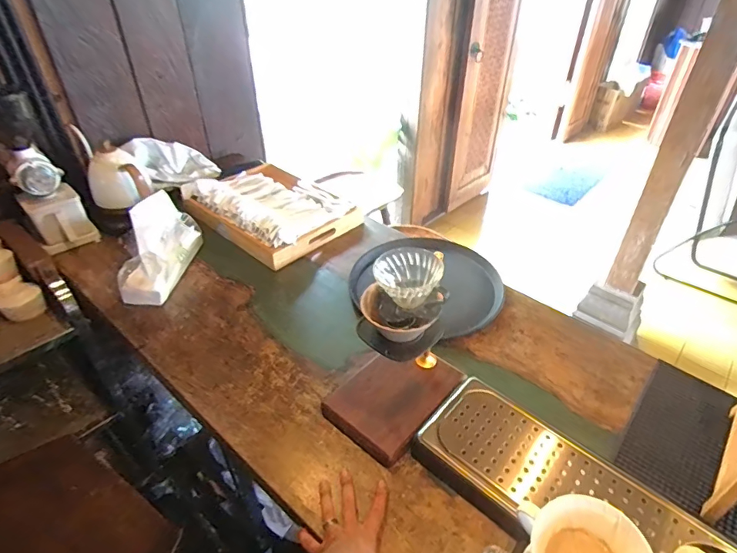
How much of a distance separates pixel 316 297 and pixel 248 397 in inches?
10.99

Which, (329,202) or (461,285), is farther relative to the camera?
(329,202)

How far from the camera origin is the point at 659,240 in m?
2.36

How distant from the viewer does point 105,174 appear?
1275 mm

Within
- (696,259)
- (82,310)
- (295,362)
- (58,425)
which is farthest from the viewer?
(696,259)

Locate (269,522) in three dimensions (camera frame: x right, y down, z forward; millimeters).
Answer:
(-233, 591, 1088)

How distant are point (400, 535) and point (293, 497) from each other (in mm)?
168

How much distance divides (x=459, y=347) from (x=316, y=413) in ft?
1.01

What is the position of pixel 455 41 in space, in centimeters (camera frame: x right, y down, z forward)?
(47.6, -127.5, 236.5)

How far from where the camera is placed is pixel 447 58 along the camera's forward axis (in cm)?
239.0

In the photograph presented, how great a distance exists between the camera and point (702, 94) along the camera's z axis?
52.29 inches

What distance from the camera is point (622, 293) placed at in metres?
1.78

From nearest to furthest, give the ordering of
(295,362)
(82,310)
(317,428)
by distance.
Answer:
(317,428) < (295,362) < (82,310)

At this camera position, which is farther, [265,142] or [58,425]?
[265,142]

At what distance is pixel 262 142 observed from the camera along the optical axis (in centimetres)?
174.4

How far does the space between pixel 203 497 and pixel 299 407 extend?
3.161 feet

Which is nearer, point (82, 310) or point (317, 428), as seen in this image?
point (317, 428)

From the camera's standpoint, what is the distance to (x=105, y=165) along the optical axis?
4.161ft

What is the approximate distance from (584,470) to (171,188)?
132.2 cm

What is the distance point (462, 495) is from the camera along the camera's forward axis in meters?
0.66

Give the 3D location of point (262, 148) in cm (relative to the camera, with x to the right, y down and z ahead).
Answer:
(-40.6, -49.6, 176.1)

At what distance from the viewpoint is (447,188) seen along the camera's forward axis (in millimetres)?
2875

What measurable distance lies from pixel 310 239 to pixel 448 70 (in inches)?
69.52
